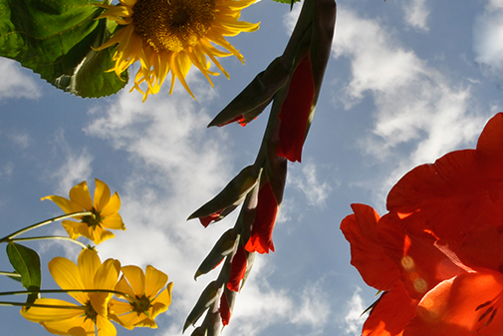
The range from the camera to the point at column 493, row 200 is 19.9 centimetres.
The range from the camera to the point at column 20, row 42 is 42.3 centimetres.
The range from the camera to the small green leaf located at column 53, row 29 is 43.2 centimetres.
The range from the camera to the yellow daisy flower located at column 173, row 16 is 50.5 centimetres.
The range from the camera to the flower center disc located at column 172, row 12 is 50.4 centimetres.
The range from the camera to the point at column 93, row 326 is 49.6 centimetres.
